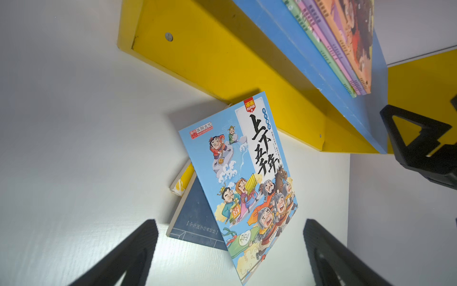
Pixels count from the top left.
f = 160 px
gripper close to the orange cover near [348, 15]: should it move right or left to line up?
right
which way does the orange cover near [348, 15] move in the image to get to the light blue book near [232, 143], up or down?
down
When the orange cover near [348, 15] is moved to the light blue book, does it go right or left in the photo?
left
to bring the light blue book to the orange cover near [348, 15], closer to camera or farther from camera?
closer
